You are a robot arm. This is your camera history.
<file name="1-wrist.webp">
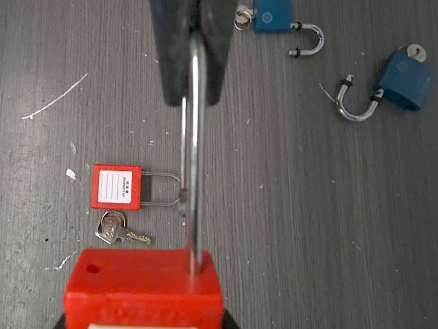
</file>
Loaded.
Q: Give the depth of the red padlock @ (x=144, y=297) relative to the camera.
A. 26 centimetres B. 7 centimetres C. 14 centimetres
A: B
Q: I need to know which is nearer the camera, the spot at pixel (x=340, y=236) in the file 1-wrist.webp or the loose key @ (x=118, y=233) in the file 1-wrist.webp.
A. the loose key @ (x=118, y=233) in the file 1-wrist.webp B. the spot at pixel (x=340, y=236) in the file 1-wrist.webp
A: A
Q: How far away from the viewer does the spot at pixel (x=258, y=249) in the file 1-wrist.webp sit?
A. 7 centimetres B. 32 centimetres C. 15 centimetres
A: B
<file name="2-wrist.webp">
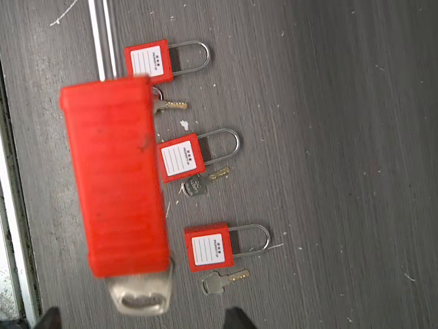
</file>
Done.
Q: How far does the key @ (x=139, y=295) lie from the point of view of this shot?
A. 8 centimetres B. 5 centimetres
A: A
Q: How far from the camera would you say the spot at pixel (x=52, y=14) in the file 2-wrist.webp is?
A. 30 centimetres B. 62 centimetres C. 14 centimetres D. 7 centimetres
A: A
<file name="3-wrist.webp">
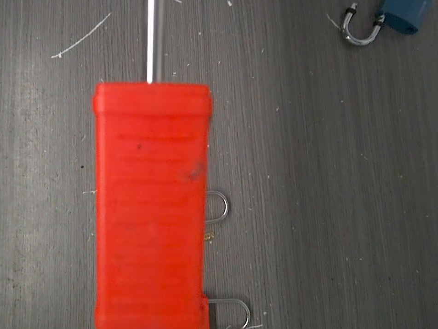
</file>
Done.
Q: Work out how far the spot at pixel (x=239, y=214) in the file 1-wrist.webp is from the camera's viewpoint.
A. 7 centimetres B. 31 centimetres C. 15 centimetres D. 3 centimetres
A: B
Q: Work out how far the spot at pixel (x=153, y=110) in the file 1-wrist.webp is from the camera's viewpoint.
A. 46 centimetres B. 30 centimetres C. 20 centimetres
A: B
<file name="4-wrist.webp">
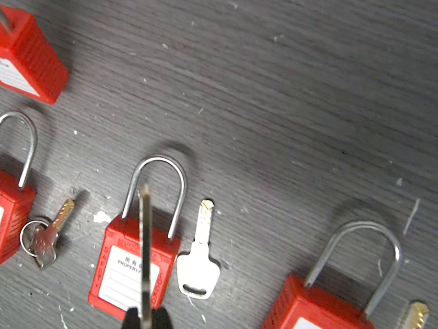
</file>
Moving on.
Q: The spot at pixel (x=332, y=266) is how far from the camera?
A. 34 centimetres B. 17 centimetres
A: B
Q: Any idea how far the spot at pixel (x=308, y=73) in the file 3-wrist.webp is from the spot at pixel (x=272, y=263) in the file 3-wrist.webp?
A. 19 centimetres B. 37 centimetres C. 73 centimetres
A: A
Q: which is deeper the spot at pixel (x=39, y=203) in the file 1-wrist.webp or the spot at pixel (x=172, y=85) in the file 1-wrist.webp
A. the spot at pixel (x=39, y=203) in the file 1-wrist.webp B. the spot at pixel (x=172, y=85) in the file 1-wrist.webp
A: A
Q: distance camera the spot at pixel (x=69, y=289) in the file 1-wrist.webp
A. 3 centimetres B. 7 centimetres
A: B
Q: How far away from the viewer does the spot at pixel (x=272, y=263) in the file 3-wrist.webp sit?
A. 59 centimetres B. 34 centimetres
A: B
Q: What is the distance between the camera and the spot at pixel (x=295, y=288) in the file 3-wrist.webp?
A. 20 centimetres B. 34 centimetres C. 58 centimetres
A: B
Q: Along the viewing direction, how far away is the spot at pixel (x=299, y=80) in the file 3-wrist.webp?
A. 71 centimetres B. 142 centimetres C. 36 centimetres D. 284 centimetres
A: C
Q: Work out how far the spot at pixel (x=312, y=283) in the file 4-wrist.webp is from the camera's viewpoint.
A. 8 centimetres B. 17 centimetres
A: B
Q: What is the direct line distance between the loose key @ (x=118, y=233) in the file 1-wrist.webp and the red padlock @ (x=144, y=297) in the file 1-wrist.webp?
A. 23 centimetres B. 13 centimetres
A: A
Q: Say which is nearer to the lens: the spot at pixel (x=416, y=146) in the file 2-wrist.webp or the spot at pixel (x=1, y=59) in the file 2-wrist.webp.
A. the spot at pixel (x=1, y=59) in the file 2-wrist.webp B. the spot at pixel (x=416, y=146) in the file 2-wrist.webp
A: A
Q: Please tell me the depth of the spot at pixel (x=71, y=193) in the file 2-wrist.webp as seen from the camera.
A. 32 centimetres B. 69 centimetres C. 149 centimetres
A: A
